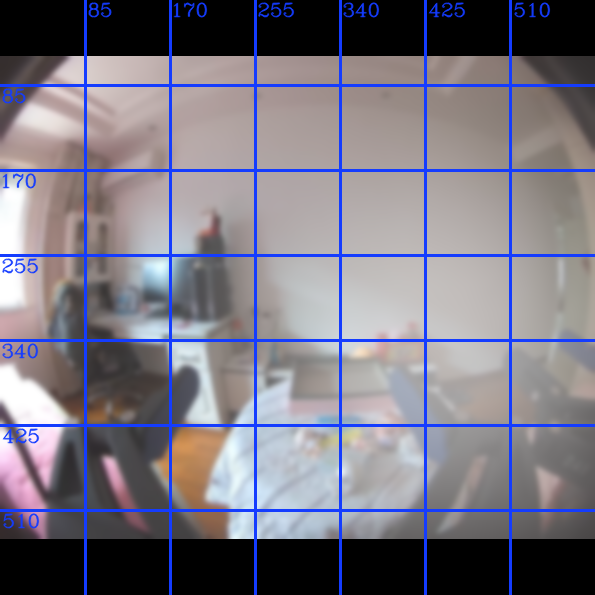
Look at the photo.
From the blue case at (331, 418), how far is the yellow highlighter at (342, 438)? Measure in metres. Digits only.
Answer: 0.09
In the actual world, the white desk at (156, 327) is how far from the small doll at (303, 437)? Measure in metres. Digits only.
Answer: 1.32
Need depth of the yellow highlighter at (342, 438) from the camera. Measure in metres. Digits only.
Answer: 0.39
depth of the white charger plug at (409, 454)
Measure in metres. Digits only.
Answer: 0.32
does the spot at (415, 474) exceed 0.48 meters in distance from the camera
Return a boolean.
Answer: false
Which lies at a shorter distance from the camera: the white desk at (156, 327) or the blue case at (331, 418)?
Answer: blue case
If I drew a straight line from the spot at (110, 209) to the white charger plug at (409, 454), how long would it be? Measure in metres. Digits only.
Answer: 3.02
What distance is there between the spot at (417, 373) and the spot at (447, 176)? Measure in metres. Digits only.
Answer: 1.71
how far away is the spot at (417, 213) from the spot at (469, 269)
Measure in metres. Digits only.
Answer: 0.70
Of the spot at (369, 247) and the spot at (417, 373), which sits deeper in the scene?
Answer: spot at (369, 247)
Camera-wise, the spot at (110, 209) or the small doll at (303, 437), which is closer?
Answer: small doll at (303, 437)
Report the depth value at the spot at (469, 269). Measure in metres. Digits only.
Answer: 1.56
